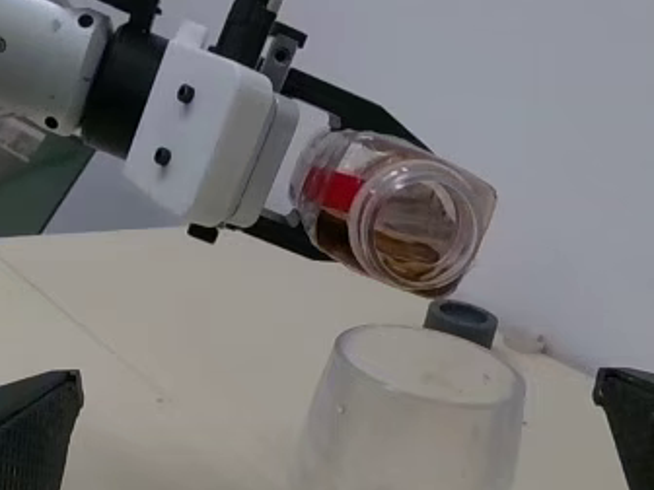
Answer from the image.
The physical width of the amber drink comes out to 4.4cm.
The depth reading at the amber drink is 23.8cm.
